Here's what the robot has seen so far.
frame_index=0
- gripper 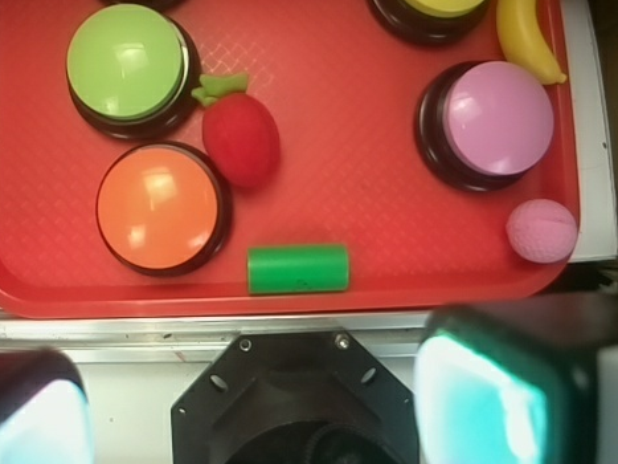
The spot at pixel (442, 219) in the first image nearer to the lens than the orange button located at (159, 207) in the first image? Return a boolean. false
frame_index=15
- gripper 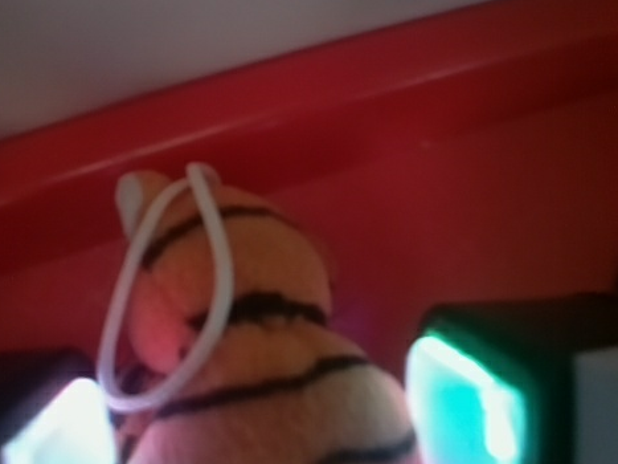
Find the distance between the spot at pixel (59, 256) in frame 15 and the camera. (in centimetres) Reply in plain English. Judging by eye, the spot at pixel (59, 256) in frame 15 is 7.9 centimeters from the camera.
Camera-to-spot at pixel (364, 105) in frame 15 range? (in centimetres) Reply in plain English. Seen from the camera, the spot at pixel (364, 105) in frame 15 lies at a depth of 7.7 centimeters.
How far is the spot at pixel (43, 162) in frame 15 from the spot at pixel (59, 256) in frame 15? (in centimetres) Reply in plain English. The direct distance between the spot at pixel (43, 162) in frame 15 and the spot at pixel (59, 256) in frame 15 works out to 2.1 centimeters.
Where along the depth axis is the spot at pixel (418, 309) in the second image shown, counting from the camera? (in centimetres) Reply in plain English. The depth at the spot at pixel (418, 309) in the second image shown is 8.8 centimeters.
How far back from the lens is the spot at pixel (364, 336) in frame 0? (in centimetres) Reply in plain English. The depth at the spot at pixel (364, 336) in frame 0 is 29.7 centimeters.
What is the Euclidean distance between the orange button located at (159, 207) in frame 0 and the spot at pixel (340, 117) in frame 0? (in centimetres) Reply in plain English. distance from the orange button located at (159, 207) in frame 0 to the spot at pixel (340, 117) in frame 0 is roughly 13.6 centimeters
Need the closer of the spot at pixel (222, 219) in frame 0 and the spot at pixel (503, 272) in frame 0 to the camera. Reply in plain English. Between the spot at pixel (222, 219) in frame 0 and the spot at pixel (503, 272) in frame 0, the one that comes first in depth is the spot at pixel (222, 219) in frame 0.
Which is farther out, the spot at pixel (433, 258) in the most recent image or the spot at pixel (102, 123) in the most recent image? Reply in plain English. In terms of distance to the camera, between the spot at pixel (433, 258) in the most recent image and the spot at pixel (102, 123) in the most recent image the larger belongs to the spot at pixel (433, 258) in the most recent image.
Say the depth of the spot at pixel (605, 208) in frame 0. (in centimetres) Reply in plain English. The distance from the camera to the spot at pixel (605, 208) in frame 0 comes out to 33.3 centimeters.
